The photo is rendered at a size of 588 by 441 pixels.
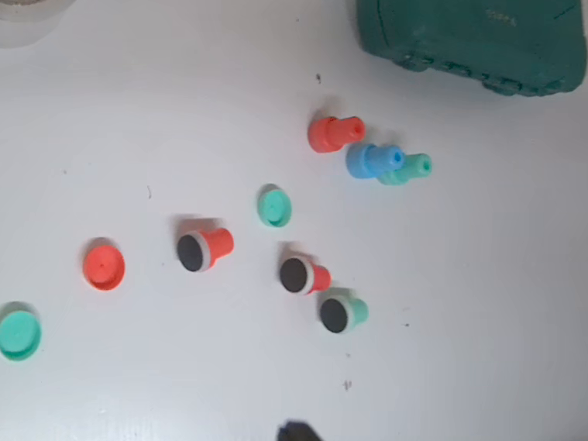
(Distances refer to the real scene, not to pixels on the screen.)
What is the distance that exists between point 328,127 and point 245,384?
188 millimetres

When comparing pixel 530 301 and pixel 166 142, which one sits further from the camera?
pixel 530 301

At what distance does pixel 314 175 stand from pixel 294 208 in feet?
0.109

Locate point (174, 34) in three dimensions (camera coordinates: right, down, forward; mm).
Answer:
(-82, -123, 353)

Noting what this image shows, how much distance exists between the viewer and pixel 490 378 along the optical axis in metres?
0.563

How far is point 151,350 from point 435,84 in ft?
1.160

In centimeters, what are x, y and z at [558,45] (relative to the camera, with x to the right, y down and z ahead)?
(22.5, -15.3, 55.6)

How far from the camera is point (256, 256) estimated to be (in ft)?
1.294

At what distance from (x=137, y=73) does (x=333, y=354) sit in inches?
9.83

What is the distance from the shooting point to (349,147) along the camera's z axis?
46.0cm

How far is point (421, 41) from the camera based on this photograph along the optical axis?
17.60 inches

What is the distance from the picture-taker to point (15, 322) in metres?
0.275

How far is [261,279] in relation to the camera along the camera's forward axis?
0.397m

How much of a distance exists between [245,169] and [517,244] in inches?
12.68

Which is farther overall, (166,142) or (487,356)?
(487,356)

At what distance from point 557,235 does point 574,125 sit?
0.120m

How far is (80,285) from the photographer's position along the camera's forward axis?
304 mm

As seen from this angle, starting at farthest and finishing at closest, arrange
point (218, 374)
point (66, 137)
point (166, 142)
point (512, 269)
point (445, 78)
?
point (512, 269)
point (445, 78)
point (218, 374)
point (166, 142)
point (66, 137)

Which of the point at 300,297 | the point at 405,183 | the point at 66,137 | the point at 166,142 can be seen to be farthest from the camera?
the point at 405,183

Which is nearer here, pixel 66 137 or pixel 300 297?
pixel 66 137

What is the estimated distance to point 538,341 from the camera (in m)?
0.614

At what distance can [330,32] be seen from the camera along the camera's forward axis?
1.482 feet

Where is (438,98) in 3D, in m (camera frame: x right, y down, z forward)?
(0.125, -0.109, 0.538)
